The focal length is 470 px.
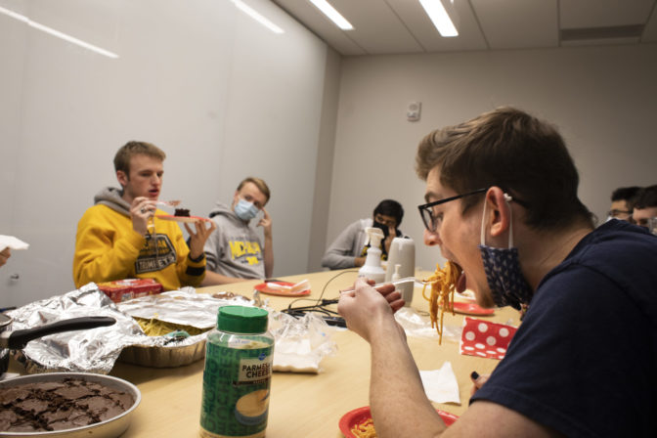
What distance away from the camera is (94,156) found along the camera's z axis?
9.85 ft

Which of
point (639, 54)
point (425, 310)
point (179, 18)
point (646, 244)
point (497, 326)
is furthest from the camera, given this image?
point (639, 54)

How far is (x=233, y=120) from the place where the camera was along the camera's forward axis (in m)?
4.24

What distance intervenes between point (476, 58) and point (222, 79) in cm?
305

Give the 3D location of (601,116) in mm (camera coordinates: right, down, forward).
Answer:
(2862, -1070, 4895)

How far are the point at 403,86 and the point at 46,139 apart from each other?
4161mm

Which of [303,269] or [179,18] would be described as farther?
[303,269]

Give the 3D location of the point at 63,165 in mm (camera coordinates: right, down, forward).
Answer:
(-1610, -323, 2834)

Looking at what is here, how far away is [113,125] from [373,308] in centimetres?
275

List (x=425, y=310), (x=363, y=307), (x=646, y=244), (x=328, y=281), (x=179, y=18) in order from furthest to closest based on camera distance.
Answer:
(x=179, y=18) > (x=328, y=281) > (x=425, y=310) > (x=363, y=307) > (x=646, y=244)

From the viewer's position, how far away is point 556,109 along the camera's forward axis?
505cm

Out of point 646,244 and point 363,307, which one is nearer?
point 646,244

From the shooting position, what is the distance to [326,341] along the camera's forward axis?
1.28 metres

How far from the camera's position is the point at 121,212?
93.6 inches

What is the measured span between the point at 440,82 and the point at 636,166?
227cm

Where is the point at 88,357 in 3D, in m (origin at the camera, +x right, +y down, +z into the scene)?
(-0.48, 0.28, 0.94)

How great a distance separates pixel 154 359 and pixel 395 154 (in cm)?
503

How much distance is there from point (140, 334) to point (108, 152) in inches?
92.7

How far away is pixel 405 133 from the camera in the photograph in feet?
18.9

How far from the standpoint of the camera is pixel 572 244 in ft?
2.88

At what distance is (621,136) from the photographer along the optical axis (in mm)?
4820

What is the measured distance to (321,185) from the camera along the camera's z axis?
5.96 metres

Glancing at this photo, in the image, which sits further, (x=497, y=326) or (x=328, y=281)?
(x=328, y=281)
